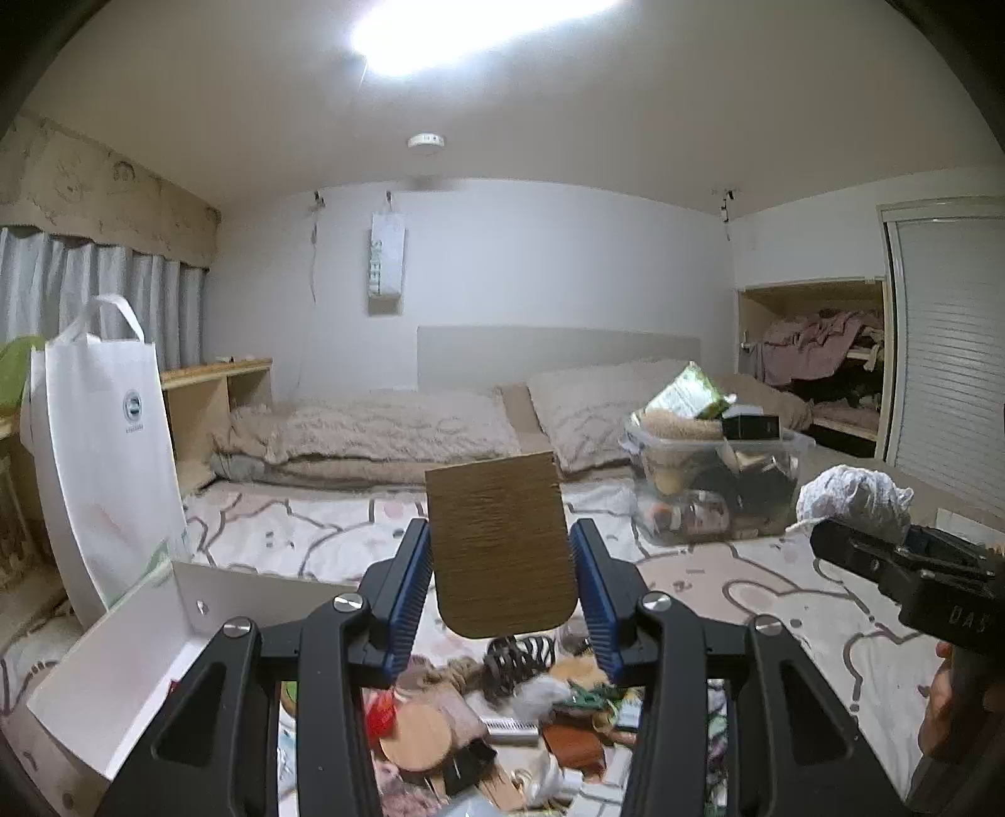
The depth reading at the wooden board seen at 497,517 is 11.1 centimeters.
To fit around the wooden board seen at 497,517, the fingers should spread 4.0 centimeters.
